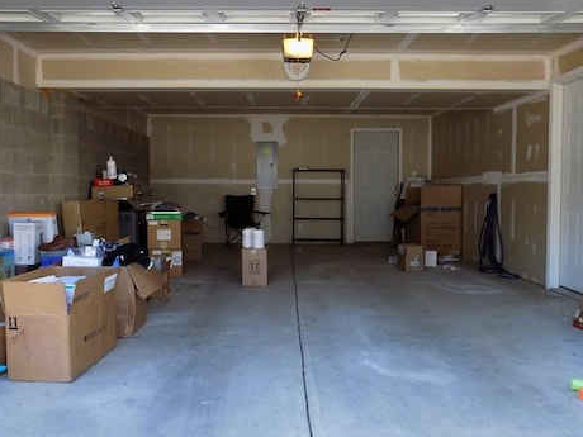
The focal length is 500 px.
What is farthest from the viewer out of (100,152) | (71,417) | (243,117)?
(243,117)

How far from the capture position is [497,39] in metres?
4.68

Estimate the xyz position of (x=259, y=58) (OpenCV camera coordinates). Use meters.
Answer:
(-0.34, -1.68, 5.16)

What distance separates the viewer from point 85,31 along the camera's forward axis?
3.86m

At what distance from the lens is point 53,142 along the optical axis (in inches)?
206

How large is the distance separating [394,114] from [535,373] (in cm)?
624

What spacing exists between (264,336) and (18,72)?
11.6 ft

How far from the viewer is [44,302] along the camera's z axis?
8.65 feet

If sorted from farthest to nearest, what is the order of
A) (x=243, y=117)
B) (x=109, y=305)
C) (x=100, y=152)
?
(x=243, y=117)
(x=100, y=152)
(x=109, y=305)

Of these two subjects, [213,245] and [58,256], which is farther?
[213,245]

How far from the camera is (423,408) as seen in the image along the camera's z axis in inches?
99.4

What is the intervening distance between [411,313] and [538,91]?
2941mm

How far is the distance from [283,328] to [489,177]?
431 cm

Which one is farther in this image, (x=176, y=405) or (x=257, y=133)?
(x=257, y=133)

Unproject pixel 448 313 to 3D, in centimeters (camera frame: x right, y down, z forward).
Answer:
(136, 83, 442)

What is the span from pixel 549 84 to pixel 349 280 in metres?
3.00

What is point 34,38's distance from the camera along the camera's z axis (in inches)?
178

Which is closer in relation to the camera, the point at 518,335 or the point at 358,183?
the point at 518,335

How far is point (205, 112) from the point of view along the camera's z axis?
850cm

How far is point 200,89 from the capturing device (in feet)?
17.3

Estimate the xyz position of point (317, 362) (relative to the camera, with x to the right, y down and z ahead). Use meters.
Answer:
(0.16, 0.90, 3.14)

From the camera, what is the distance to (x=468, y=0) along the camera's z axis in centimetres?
338

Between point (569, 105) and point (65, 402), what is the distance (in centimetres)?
517
